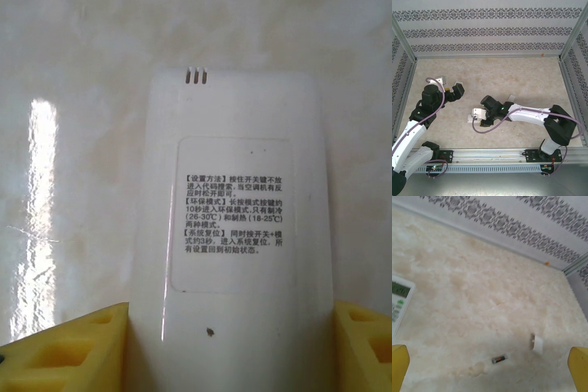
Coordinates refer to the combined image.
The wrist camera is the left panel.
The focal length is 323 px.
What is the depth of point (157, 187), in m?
0.09
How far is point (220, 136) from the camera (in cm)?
8.8
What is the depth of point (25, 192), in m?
0.14
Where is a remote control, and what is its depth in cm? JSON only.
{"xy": [236, 110], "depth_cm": 9.0}
